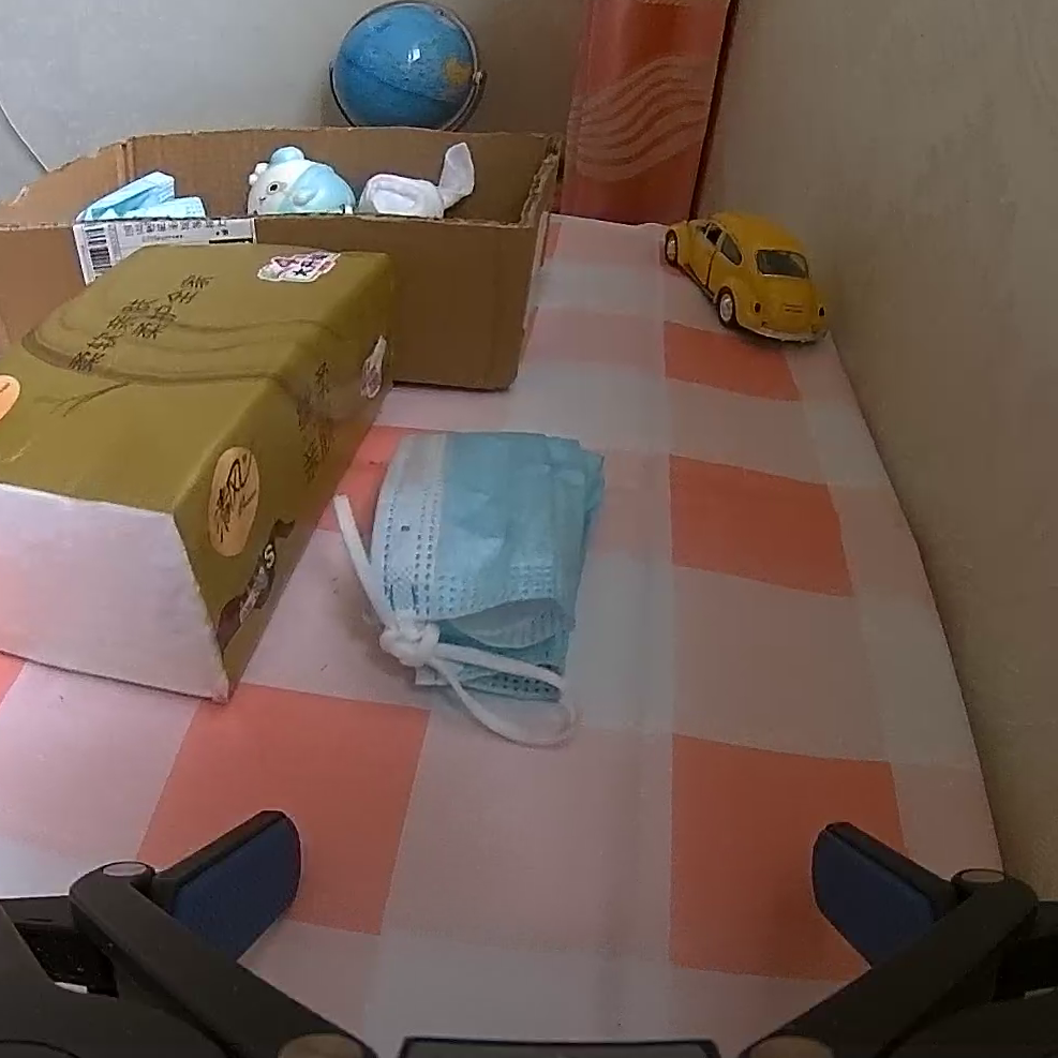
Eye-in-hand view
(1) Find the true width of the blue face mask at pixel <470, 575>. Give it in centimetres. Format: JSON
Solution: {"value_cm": 4.8}
